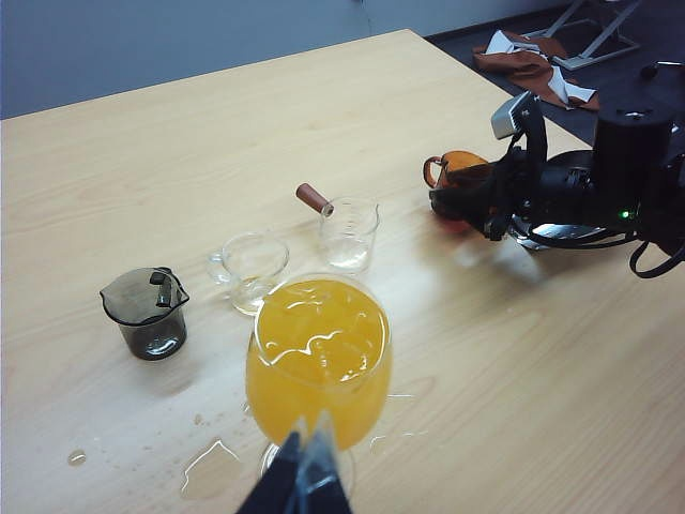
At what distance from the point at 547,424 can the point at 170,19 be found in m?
1.841

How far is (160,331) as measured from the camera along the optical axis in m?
0.407

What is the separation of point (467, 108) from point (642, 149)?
39.6 centimetres

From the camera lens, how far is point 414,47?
0.891 m

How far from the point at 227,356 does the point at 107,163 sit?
31.4 centimetres

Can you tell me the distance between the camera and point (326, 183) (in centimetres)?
60.9

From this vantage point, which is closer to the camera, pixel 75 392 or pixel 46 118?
pixel 75 392

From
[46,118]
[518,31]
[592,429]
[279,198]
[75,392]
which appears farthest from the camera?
[518,31]

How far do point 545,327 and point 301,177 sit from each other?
33.4 cm

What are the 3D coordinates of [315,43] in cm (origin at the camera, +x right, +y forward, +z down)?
(-16.8, 225.4, -99.3)

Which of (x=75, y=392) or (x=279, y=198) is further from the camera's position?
(x=279, y=198)

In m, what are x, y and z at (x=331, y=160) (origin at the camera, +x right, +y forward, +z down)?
(-0.027, 0.642, -0.130)

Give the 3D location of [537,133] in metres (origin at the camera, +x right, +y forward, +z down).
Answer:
(0.181, 0.474, -0.121)

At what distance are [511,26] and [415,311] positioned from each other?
128.80 inches

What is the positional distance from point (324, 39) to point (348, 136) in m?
1.816

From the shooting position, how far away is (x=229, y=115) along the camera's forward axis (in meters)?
0.686

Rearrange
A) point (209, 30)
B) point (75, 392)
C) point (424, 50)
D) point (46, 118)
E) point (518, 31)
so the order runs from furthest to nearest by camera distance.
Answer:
point (518, 31)
point (209, 30)
point (424, 50)
point (46, 118)
point (75, 392)

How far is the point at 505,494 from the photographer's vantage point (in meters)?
0.381

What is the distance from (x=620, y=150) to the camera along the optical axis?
41.3cm

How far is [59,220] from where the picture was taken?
52.1cm

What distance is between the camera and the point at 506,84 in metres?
2.731

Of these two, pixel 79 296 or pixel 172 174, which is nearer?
pixel 79 296

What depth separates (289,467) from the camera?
86 millimetres
